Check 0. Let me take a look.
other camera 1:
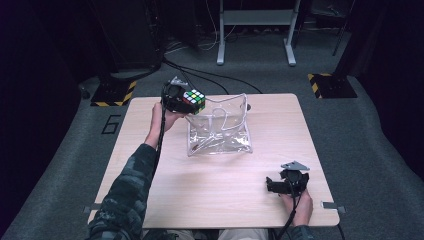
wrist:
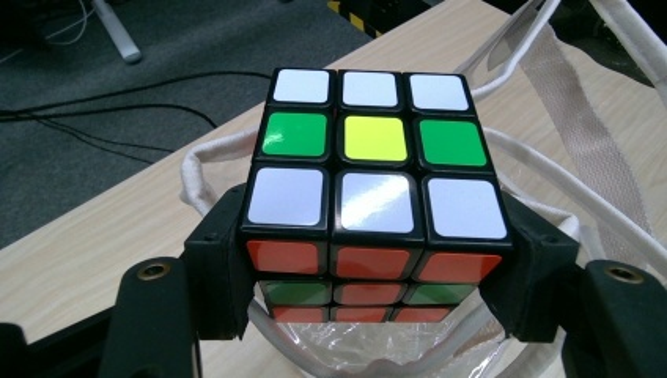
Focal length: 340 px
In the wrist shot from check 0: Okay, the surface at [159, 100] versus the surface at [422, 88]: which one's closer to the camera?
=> the surface at [422, 88]
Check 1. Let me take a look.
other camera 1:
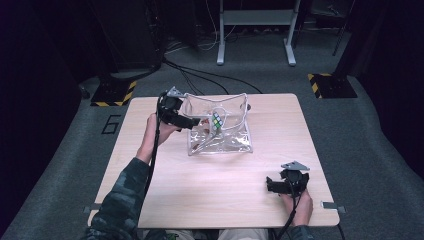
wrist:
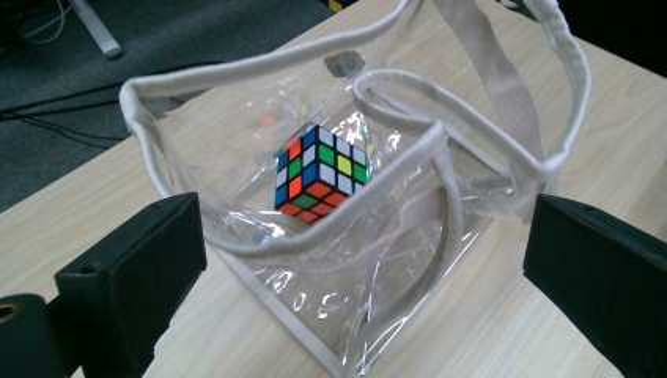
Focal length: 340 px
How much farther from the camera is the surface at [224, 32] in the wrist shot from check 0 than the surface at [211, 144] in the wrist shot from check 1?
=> 115.2cm
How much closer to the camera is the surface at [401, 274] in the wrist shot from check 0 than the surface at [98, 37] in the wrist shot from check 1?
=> 132.9cm
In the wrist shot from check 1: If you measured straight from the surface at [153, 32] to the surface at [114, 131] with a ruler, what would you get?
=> 56.4cm
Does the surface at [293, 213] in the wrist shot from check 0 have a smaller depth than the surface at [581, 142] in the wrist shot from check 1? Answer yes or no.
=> yes
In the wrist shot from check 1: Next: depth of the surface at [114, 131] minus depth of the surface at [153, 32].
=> -28.8cm
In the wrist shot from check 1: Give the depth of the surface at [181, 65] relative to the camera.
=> 137.3cm
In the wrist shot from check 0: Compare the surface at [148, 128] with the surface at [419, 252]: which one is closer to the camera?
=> the surface at [419, 252]
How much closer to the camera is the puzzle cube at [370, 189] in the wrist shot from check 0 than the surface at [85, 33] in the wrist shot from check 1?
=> 141.8cm
